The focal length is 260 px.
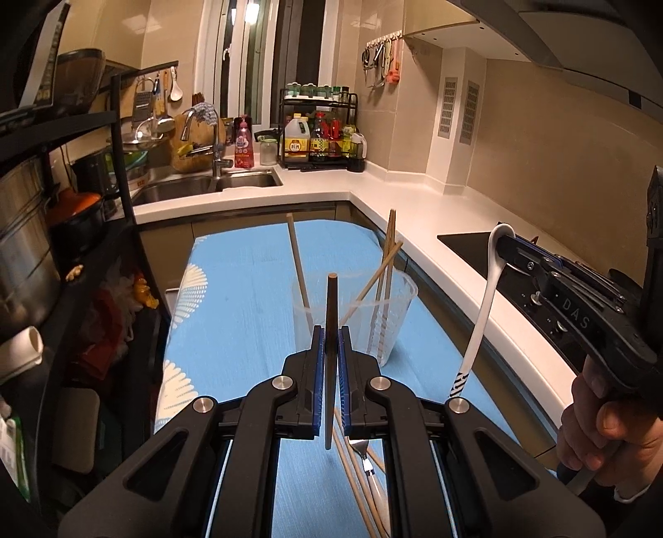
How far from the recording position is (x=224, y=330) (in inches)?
15.94

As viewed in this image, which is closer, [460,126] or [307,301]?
[307,301]

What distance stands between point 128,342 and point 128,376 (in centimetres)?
15.0

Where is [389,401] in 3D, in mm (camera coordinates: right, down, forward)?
(17, 39, 66)

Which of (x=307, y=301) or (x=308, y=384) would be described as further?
(x=307, y=301)

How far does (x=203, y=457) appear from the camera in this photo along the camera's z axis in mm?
44

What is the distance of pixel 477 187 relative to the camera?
0.966 m

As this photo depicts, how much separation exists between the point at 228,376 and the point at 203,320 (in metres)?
0.133

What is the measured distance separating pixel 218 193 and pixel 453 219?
2.711 ft

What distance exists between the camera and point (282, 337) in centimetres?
40.8

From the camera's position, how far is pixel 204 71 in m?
0.936

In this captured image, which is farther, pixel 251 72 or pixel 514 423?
pixel 251 72

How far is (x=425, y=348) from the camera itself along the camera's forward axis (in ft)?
1.333

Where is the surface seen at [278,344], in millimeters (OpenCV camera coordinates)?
(-87, 122, 395)

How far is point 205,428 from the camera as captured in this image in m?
0.052

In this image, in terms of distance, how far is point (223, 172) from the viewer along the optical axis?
1.116m

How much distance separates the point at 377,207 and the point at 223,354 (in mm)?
629
